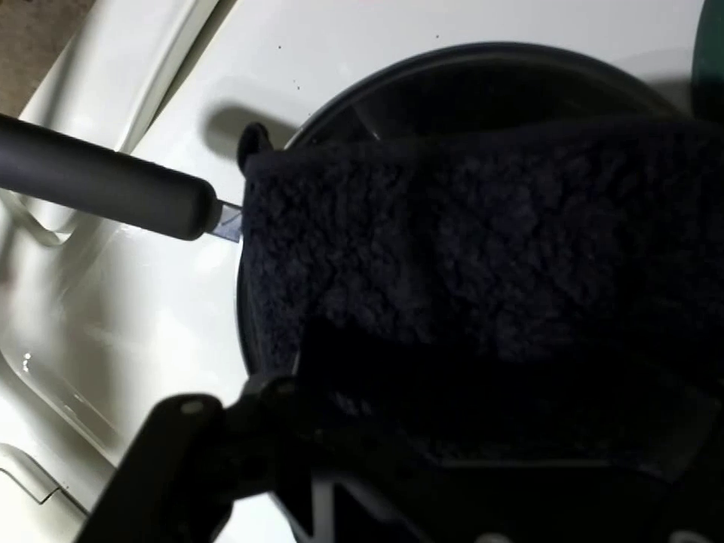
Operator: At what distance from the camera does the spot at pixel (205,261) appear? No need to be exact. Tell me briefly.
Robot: 35 cm, roughly.
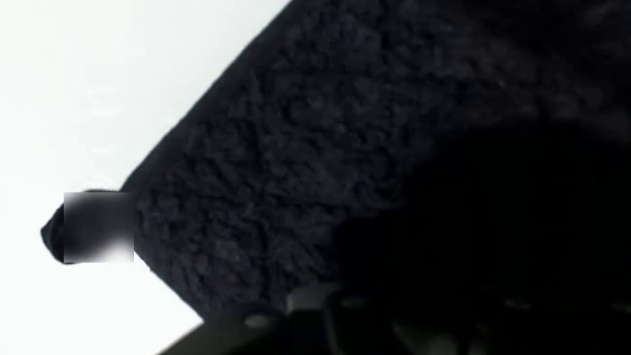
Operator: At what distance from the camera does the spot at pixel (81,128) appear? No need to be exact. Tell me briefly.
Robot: 18 cm, roughly.
